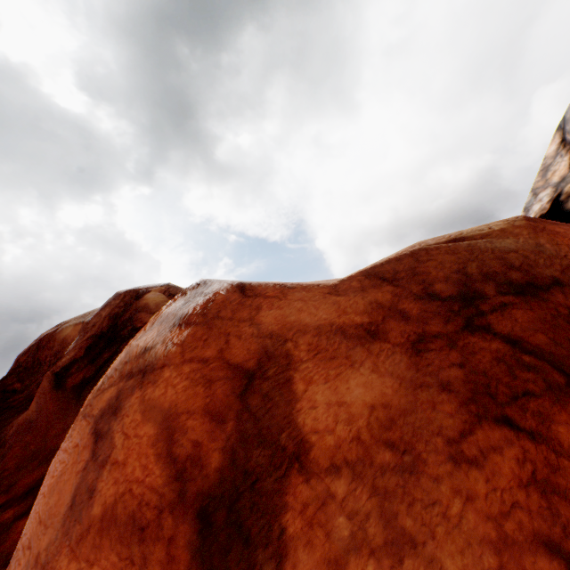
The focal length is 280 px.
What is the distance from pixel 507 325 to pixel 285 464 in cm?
277

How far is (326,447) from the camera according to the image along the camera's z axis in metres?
2.25

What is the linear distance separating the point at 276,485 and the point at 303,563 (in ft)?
1.39

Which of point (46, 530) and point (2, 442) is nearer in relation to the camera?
point (46, 530)

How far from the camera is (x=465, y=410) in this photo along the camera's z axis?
2600 millimetres

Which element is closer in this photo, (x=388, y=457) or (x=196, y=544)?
(x=196, y=544)

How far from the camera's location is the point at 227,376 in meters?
2.74

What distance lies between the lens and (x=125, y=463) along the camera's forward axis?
95.6 inches

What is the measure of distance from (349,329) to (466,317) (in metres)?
1.40

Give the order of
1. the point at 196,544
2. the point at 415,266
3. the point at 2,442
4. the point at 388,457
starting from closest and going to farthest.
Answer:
the point at 196,544 < the point at 388,457 < the point at 415,266 < the point at 2,442

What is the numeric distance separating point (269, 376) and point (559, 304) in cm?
321

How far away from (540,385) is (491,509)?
1.29 m

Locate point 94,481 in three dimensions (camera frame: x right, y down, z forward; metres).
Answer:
(-1.68, 1.74, 2.52)

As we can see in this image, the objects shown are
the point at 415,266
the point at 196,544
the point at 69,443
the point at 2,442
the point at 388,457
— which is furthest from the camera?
the point at 2,442

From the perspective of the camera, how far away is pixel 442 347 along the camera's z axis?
326cm

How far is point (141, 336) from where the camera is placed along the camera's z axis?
3910mm

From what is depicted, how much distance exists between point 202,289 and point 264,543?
332cm

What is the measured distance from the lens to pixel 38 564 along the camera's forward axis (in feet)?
7.71

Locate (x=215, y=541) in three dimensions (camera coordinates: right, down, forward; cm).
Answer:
(-43, 158, 175)

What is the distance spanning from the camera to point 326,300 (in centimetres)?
393

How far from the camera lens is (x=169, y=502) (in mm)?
1944

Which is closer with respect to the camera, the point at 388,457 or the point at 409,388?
the point at 388,457

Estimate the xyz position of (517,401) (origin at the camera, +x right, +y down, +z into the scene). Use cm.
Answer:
(205, 103, 252)
